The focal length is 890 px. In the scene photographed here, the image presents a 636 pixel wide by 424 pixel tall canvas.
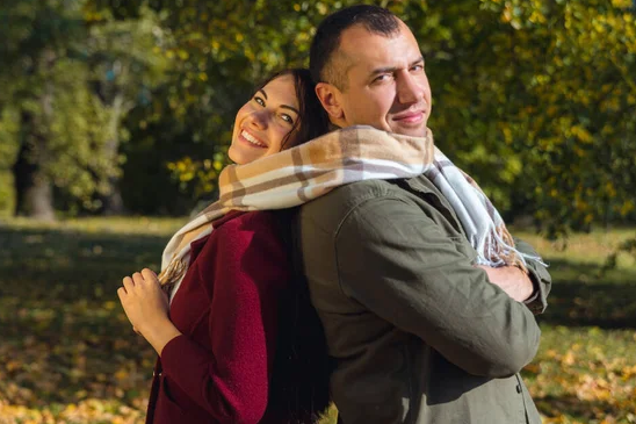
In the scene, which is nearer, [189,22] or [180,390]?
[180,390]

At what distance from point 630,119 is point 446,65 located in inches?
72.7

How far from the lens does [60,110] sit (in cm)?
2275

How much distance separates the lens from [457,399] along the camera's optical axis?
72.8 inches

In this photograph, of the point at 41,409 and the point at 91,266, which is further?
the point at 91,266

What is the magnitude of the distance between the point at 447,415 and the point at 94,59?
21638mm

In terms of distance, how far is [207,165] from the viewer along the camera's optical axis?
652 cm

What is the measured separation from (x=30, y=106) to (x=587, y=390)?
57.3 ft

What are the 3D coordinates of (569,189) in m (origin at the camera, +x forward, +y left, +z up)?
(7.39, -2.08, 0.18)

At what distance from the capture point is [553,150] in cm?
734

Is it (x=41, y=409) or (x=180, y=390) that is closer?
(x=180, y=390)

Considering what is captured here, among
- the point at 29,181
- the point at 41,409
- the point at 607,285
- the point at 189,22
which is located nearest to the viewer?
the point at 41,409

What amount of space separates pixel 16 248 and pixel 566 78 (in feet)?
38.4

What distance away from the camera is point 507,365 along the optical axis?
1.79 metres

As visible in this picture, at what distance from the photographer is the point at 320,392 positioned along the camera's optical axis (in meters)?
2.08

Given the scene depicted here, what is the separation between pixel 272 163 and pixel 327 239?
25cm

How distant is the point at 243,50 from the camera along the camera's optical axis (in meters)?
6.93

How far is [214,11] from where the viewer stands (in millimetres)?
7496

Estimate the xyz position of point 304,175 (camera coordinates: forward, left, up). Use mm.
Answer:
(1897, 28, 77)

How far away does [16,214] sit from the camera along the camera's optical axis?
89.2 ft

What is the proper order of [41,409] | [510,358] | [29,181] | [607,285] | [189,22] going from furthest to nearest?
[29,181], [607,285], [189,22], [41,409], [510,358]

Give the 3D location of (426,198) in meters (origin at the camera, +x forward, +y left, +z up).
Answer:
(1.92, -0.23, 0.03)

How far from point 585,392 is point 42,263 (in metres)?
9.99
